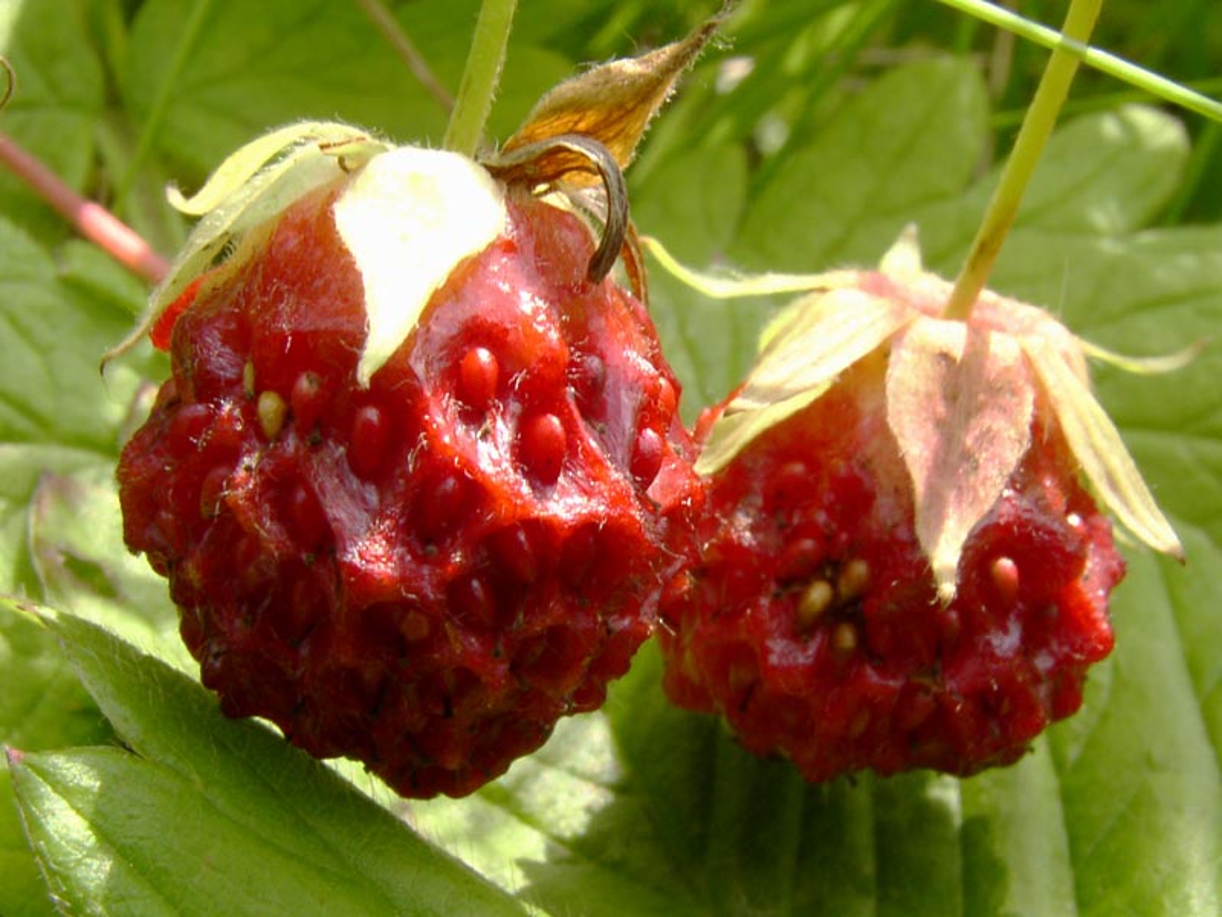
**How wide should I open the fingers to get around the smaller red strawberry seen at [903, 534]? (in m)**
0.011

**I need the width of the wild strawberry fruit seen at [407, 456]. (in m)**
0.013

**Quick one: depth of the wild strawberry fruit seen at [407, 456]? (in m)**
0.052

